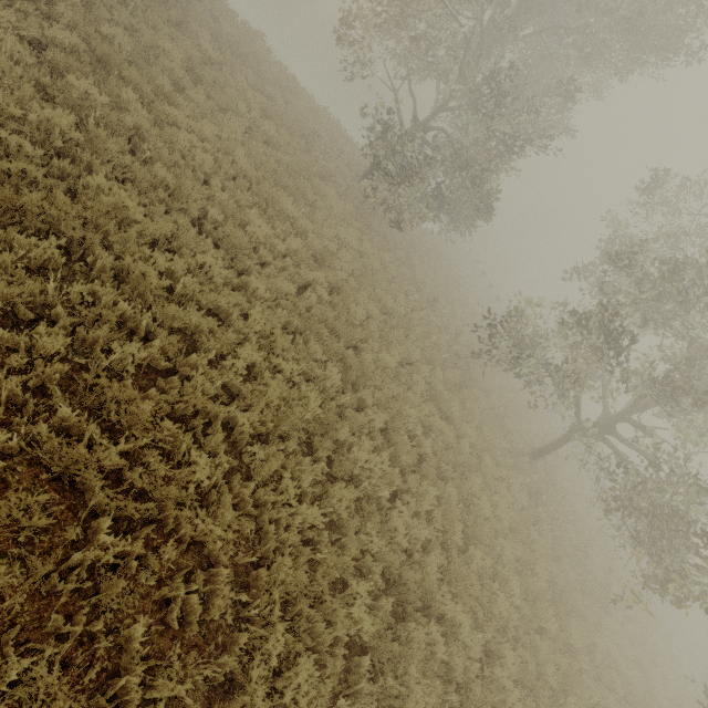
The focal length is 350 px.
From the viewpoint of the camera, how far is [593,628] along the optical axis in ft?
35.6

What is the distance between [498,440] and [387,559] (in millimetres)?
8387

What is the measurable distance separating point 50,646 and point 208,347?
3863 millimetres

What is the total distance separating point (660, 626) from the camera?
1673 cm

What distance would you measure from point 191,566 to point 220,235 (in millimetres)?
5908

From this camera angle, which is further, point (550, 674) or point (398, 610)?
point (550, 674)

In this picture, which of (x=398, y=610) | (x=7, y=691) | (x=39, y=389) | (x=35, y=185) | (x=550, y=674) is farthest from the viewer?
(x=550, y=674)

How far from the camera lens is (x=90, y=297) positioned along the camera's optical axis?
4.66 metres

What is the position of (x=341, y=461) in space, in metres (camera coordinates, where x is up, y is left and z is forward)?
(-2.06, 0.24, 6.75)

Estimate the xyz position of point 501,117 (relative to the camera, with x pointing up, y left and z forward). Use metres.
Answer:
(9.00, -5.63, 13.48)

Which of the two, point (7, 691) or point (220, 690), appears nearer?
point (7, 691)

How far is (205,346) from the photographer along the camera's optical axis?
18.8ft

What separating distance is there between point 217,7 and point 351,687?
895 inches

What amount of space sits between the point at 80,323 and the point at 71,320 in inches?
11.0

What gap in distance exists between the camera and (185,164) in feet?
26.0

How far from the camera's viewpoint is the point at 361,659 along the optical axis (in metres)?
4.89

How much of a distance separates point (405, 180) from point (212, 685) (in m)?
14.8

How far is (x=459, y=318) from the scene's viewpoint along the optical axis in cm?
1973

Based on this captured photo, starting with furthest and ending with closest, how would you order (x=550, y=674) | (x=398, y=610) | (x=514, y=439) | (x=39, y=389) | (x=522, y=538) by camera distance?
(x=514, y=439)
(x=522, y=538)
(x=550, y=674)
(x=398, y=610)
(x=39, y=389)

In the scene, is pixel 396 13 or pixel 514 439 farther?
pixel 514 439

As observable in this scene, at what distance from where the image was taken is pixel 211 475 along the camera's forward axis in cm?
468

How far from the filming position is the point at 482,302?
28.5 metres
